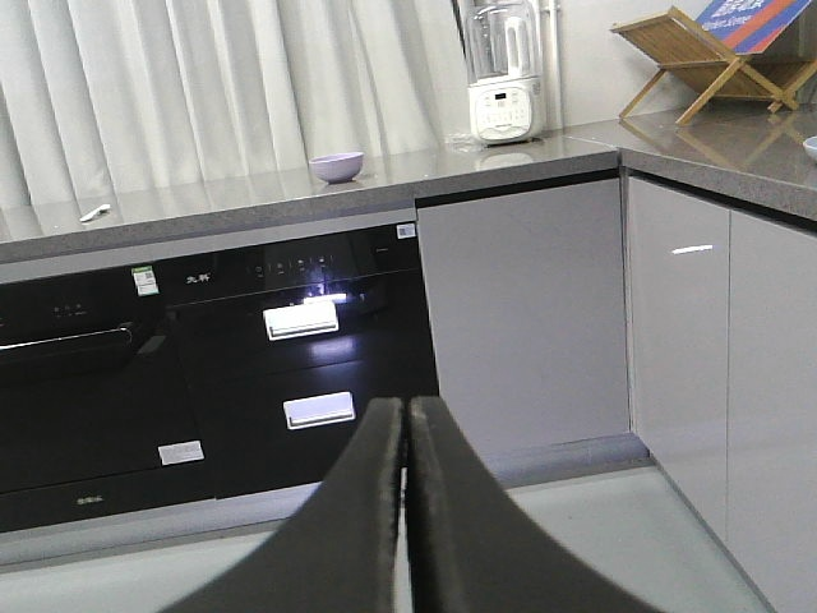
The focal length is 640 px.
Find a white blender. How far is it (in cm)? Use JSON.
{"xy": [507, 77], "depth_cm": 168.9}
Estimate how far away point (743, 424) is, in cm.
104.8
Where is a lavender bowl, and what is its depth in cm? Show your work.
Pixel: (338, 167)
Endpoints: (312, 171), (362, 166)
Span in the image = sqrt((362 - 312)^2 + (171 - 166)^2) = 50 px
True span ≈ 11.5 cm
Distance from the camera = focal length * true span / span in the image = 640 * 11.5 / 50 = 147.2 cm
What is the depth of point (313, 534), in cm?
7.3
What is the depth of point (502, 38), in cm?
180.3
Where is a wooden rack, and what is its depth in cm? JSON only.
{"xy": [696, 58], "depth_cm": 158.8}
